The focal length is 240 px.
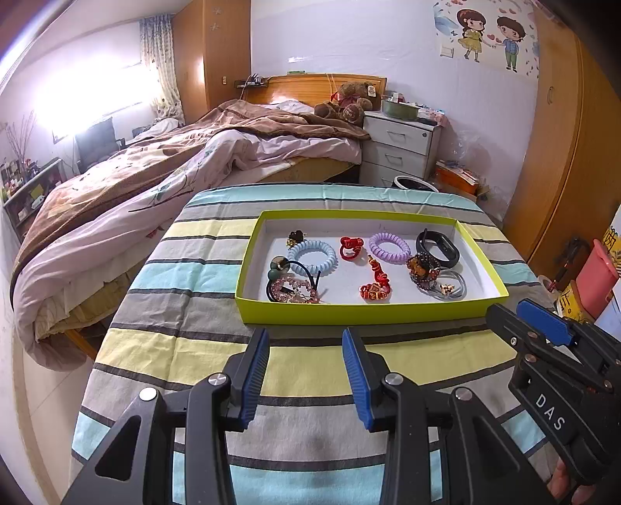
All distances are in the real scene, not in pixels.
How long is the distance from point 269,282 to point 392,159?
123.8 cm

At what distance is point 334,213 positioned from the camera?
0.991ft

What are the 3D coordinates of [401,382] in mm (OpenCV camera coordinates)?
(34, 40, 75)

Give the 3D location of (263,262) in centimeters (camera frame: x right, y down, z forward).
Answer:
(-5.1, -1.0, 27.1)

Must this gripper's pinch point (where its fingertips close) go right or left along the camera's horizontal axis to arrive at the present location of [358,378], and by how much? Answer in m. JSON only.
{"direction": "right", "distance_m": 0.020}

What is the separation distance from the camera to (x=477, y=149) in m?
1.126

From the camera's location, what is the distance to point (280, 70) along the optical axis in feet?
5.412

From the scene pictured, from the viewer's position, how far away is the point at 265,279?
25.2 centimetres

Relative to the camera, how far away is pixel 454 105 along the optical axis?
105.4cm

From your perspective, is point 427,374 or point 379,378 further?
point 427,374

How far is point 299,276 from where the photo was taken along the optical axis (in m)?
0.255

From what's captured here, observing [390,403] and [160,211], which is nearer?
[390,403]

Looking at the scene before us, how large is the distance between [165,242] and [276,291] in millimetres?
199

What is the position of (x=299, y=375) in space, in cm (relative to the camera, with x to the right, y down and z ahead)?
(-0.7, 8.2, 17.7)

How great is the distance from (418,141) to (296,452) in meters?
1.329

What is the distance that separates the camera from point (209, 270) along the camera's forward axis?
0.260 m

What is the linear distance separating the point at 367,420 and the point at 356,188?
1.339 ft

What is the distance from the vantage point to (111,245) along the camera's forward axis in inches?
17.33

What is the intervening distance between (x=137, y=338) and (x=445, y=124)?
5.803 ft

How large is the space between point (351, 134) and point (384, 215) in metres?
1.053

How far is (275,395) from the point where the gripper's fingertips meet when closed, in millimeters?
73

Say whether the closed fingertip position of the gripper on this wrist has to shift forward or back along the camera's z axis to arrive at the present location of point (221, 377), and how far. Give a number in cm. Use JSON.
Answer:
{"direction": "back", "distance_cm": 5.3}

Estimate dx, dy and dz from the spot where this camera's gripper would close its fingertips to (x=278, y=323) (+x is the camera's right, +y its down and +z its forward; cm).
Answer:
(-2.7, 1.2, 7.9)

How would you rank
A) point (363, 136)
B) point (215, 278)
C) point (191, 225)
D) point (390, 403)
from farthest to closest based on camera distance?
point (363, 136) → point (191, 225) → point (215, 278) → point (390, 403)

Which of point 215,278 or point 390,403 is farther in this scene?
point 215,278

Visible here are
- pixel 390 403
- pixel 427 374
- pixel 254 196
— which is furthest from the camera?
pixel 254 196

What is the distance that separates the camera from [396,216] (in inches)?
11.88
